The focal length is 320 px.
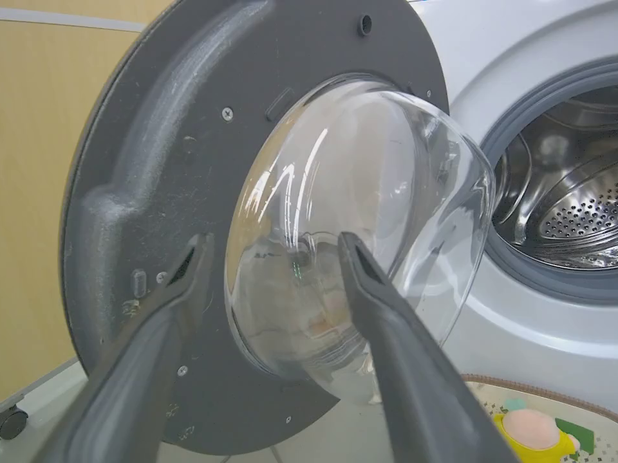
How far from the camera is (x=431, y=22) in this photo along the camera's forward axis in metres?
0.434

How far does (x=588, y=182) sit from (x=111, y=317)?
3.125 ft

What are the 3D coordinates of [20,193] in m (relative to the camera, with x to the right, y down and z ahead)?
(-0.529, -0.070, 0.520)

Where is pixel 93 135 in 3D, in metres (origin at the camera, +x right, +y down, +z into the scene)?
(-0.119, -0.053, 0.160)

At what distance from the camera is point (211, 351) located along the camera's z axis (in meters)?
0.231

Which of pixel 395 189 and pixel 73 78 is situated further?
pixel 73 78

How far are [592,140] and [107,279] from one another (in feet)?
3.087

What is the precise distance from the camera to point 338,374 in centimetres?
23.8

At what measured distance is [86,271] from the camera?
162 mm

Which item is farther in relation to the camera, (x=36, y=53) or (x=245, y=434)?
(x=36, y=53)

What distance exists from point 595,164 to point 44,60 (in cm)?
114.6

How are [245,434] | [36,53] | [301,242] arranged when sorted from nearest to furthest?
[301,242] < [245,434] < [36,53]

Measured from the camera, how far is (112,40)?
1.965ft

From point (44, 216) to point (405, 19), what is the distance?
2.260 feet

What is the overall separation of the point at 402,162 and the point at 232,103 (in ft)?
0.455

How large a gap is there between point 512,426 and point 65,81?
3.202 ft

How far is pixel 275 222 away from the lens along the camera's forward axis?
0.212 m

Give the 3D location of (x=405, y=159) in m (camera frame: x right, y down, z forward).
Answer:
(0.076, -0.057, 0.255)

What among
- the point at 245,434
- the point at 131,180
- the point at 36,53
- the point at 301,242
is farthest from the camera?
the point at 36,53

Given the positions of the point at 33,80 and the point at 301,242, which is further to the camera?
the point at 33,80

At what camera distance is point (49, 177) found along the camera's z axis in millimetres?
557

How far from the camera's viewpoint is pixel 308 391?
0.345m

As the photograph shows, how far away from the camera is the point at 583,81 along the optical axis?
0.399 meters
